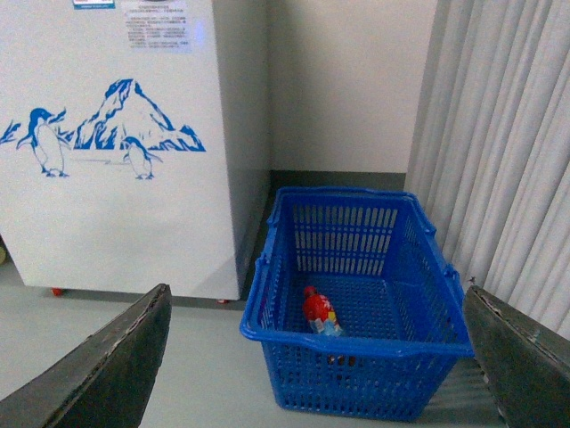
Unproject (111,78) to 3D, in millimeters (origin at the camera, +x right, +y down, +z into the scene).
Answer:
(-274, -221, 555)

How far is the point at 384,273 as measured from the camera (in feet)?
2.894

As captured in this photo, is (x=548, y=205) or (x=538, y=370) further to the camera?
(x=548, y=205)

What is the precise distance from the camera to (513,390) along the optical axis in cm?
8.1

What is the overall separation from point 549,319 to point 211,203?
56.9cm

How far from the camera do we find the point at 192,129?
1.952 feet

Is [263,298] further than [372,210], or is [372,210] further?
[372,210]

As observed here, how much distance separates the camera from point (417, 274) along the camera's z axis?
0.701 meters

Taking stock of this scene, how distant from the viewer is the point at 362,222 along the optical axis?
2.731 ft

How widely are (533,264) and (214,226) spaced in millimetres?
541

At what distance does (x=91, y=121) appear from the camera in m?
0.594

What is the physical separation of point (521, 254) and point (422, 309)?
0.192m

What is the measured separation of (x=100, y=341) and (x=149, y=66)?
564 millimetres

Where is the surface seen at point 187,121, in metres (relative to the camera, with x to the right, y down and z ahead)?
(-0.162, -0.160, 0.588)

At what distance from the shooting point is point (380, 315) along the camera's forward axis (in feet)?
2.616

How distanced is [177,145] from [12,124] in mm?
284

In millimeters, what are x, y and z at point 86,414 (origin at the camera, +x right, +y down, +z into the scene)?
(-36, 36, 64)

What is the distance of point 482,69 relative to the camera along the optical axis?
624 millimetres

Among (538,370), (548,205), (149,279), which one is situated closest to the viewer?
(538,370)

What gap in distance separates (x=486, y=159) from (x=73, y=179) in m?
0.765

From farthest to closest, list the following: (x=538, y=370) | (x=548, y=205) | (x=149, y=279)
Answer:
(x=149, y=279), (x=548, y=205), (x=538, y=370)

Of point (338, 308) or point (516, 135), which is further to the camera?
point (338, 308)

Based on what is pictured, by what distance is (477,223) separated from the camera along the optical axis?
27.31 inches
